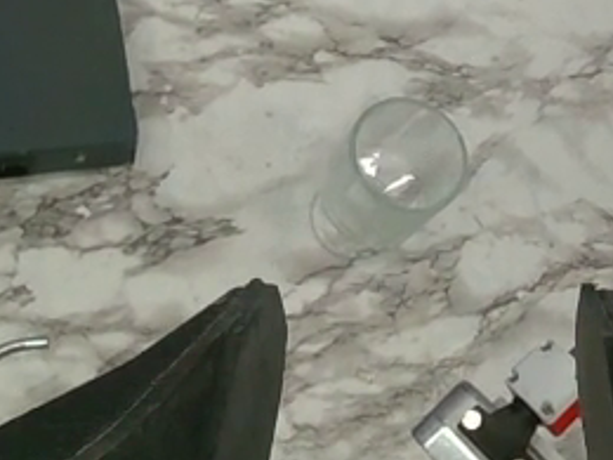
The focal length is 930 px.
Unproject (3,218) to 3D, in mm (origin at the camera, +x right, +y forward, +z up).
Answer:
(-167, 557, 7)

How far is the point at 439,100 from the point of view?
64.8 centimetres

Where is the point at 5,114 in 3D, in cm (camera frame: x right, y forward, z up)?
(-15.9, 53.0, 6.3)

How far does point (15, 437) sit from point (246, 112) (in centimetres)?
52.6

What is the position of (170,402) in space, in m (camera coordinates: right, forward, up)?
(-0.014, 0.103, -0.018)

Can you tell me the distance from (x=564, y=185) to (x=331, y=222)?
196mm

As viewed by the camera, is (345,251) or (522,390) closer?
(522,390)

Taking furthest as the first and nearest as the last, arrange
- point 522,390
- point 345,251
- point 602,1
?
point 602,1 > point 345,251 > point 522,390

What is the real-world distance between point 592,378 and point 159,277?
1.468 feet

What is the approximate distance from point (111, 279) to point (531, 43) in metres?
0.350

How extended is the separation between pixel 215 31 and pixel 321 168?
11.5 cm

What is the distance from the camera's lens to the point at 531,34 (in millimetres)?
685

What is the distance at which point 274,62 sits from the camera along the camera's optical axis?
627 millimetres

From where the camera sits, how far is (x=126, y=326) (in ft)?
1.815

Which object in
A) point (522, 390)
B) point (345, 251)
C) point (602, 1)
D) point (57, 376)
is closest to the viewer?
point (522, 390)

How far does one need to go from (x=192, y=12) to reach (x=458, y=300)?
0.845 feet

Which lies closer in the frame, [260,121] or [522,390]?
[522,390]

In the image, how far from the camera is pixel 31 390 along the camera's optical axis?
0.532 metres

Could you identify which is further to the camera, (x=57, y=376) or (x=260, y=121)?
(x=260, y=121)

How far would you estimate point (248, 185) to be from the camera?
59.6 cm

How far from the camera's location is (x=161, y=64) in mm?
607

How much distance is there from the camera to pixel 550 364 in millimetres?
248

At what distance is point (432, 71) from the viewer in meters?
0.653
